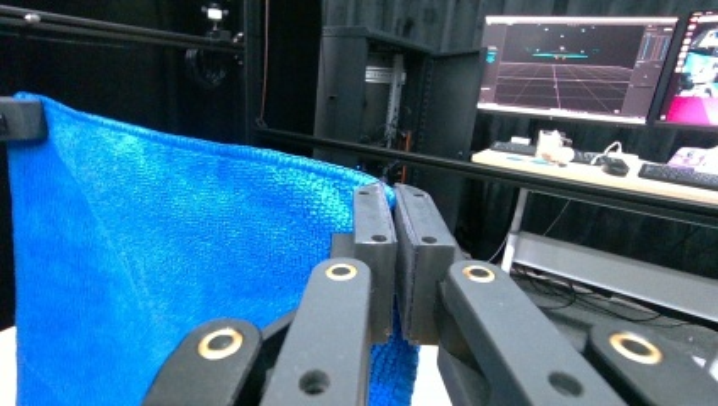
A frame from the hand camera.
sensor-to-point at (637, 31) distance: 1.22 meters.
farther from viewpoint the point at (253, 136) vs the point at (261, 310): The point at (253, 136).
the point at (676, 329) camera distance: 1.60 meters.
farthest of the point at (481, 105) and the point at (505, 310): The point at (481, 105).
point-to-point distance the point at (422, 159)–the point at (676, 329): 1.47 meters.
real distance the point at (253, 136) to the point at (261, 310): 1.42 meters.
the point at (422, 159) distance from lens: 1.10 meters.
